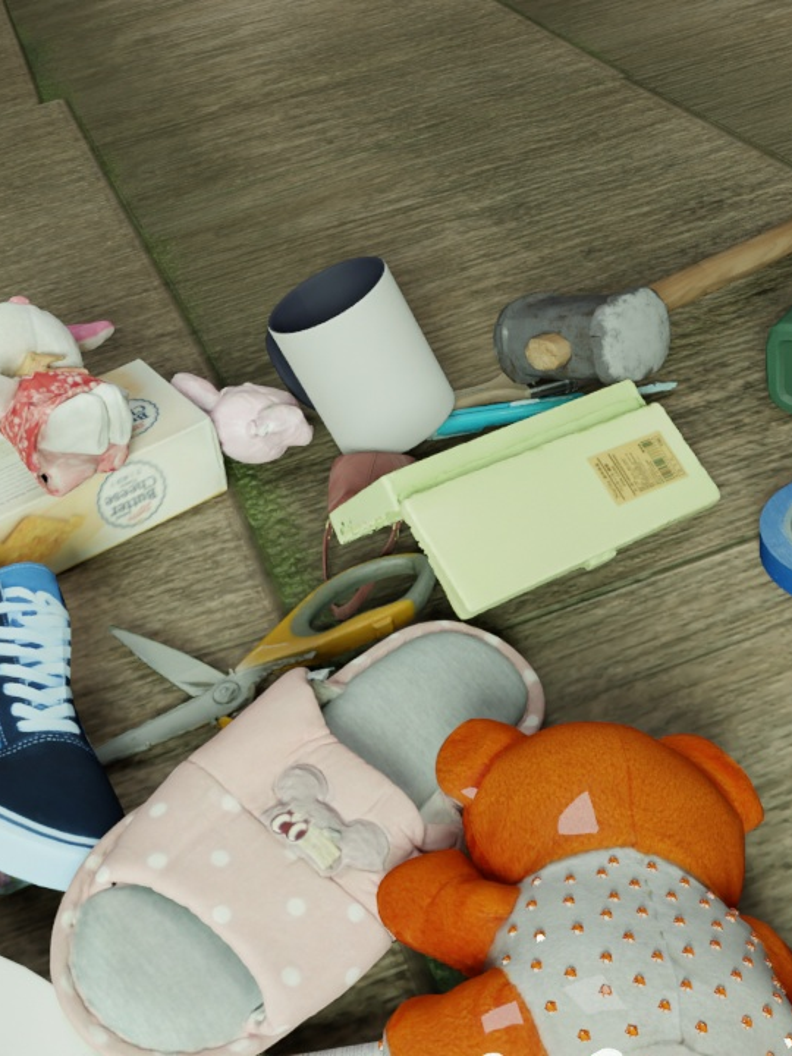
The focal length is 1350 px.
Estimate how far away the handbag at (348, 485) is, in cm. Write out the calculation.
Opposite edges: (389, 452), (336, 619)
Physical size: about 9.8 cm
Size in pixels = sqrt((389 - 336)^2 + (619 - 452)^2) = 175 px
Depth = focal length * physical size / size in pixels = 1350 * 9.8 / 175 = 75.6 cm
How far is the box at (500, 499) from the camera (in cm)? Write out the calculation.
Opposite edges: (340, 543), (668, 413)
Physical size: about 18.7 cm
Size in pixels = sqrt((668 - 340)^2 + (543 - 413)^2) = 353 px
Depth = focal length * physical size / size in pixels = 1350 * 18.7 / 353 = 71.5 cm
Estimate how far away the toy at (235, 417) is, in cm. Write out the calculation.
Opposite edges: (174, 387), (301, 408)
Physical size: about 8.1 cm
Size in pixels = sqrt((301 - 174)^2 + (408 - 387)^2) = 129 px
Depth = focal length * physical size / size in pixels = 1350 * 8.1 / 129 = 84.8 cm
